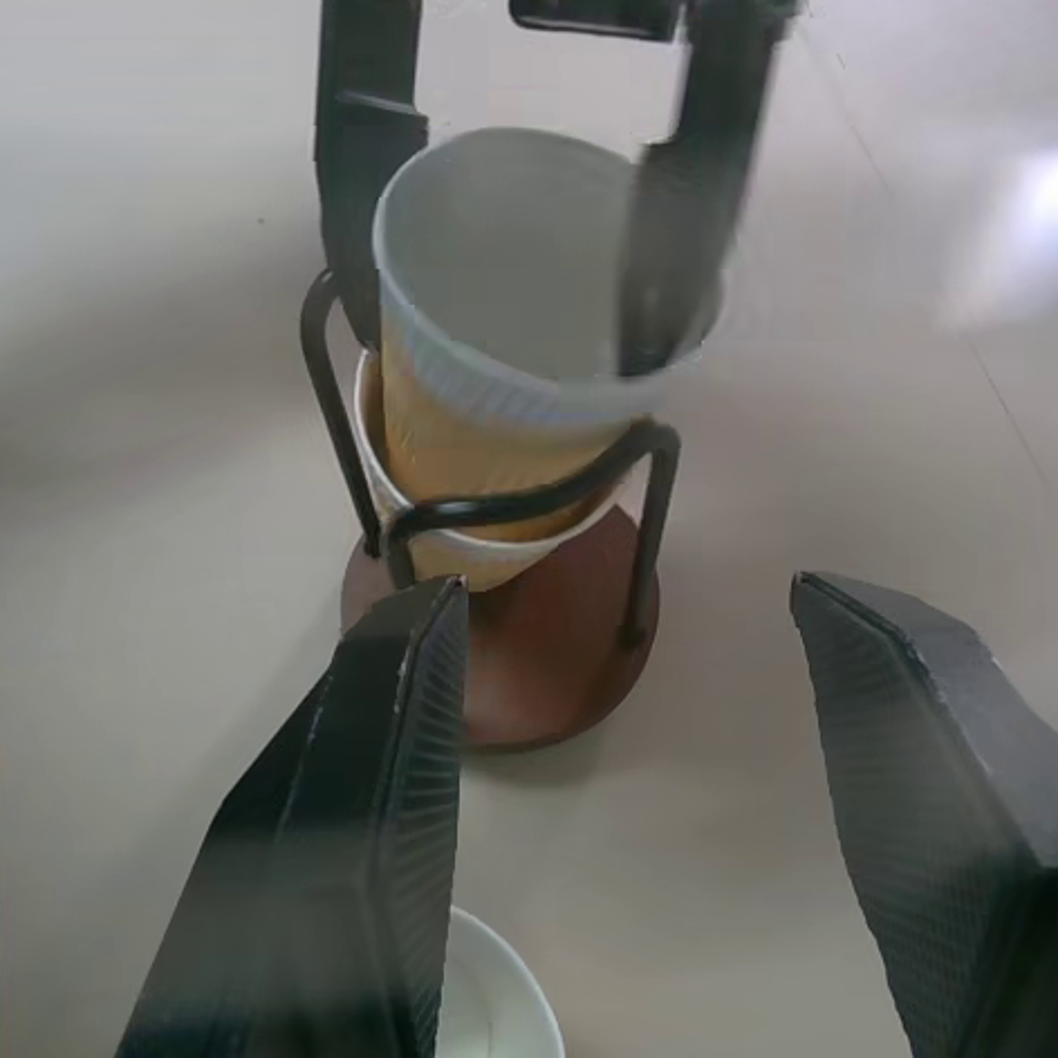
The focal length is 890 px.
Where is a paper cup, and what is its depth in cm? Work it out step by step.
Pixel: (500, 227)
Edges: (521, 131), (547, 482)
Apparent size = sqrt((547 - 521)^2 + (482 - 131)^2) = 352 px
True size: about 7.3 cm
Depth = focal length * true size / apparent size = 890 * 7.3 / 352 = 18.5 cm
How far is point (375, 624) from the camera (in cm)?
8.4
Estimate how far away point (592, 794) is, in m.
0.288
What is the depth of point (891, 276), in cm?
39.5
